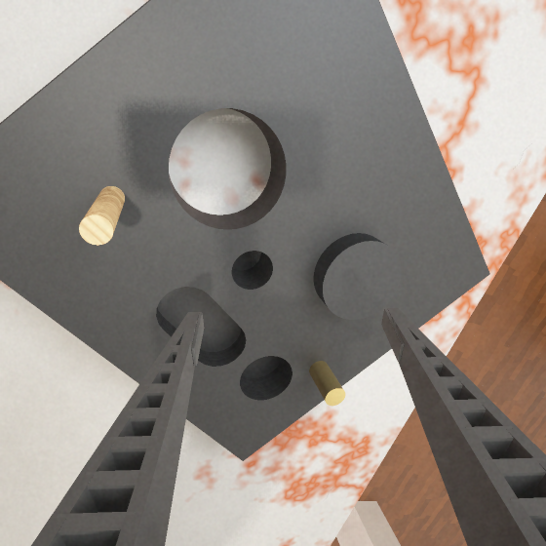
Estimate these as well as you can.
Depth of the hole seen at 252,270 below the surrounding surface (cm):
2.6 centimetres
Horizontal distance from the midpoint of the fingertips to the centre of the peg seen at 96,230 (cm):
6.7 centimetres
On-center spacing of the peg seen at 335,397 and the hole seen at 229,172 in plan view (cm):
13.1 centimetres
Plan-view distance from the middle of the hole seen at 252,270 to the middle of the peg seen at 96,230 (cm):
7.3 centimetres
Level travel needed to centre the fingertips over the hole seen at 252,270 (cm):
1.1 centimetres
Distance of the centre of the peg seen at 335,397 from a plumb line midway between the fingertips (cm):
9.2 centimetres
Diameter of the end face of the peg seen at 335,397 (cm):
1.2 centimetres
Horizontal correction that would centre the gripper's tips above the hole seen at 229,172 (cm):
3.9 centimetres
